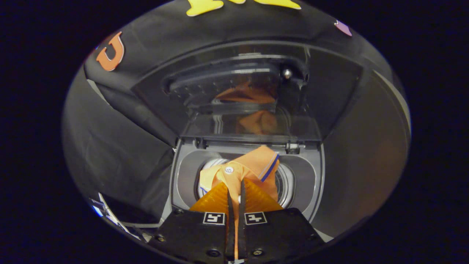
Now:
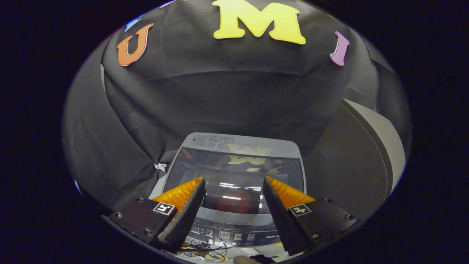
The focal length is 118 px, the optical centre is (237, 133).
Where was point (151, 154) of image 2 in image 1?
[168, 140]
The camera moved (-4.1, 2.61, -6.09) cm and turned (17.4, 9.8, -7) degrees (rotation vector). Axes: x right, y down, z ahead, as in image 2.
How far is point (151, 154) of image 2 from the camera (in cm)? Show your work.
Same point in image 1: (168, 140)
Lens distortion: too large to triangulate
Estimated depth: about 84.9 cm
